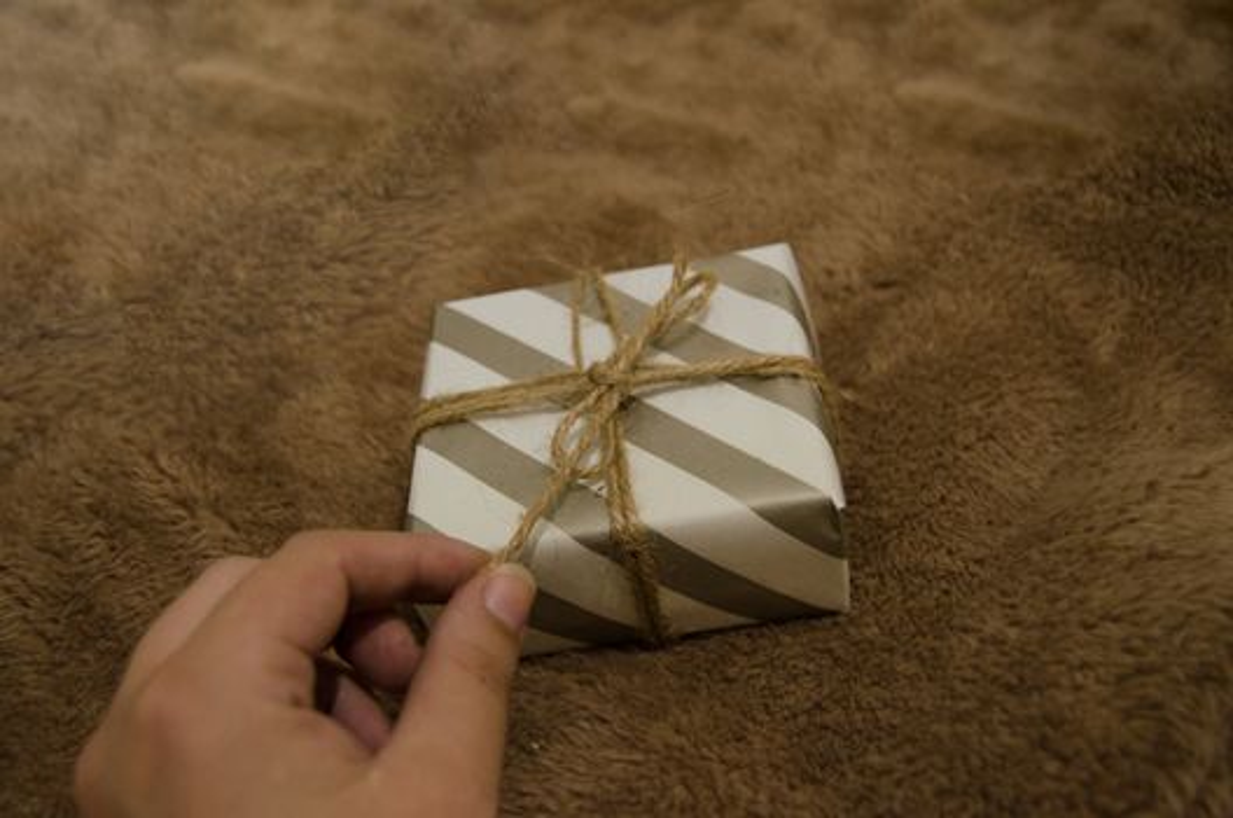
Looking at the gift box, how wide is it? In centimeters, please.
11.4
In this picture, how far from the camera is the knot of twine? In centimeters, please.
40.0
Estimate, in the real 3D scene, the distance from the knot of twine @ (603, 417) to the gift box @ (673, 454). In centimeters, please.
2.1
